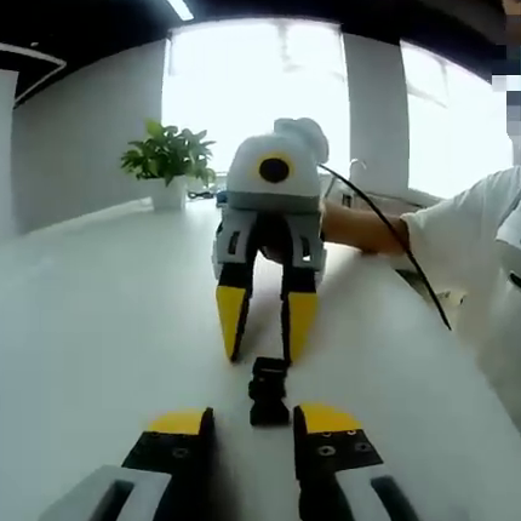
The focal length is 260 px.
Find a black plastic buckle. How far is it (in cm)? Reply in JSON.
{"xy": [269, 390], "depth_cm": 13.8}
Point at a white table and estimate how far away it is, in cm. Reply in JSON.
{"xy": [29, 348], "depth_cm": 16.3}
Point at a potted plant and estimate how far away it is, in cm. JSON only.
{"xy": [169, 160], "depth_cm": 82.0}
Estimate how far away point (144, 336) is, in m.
0.20
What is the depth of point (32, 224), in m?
2.38
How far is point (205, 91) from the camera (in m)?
1.87
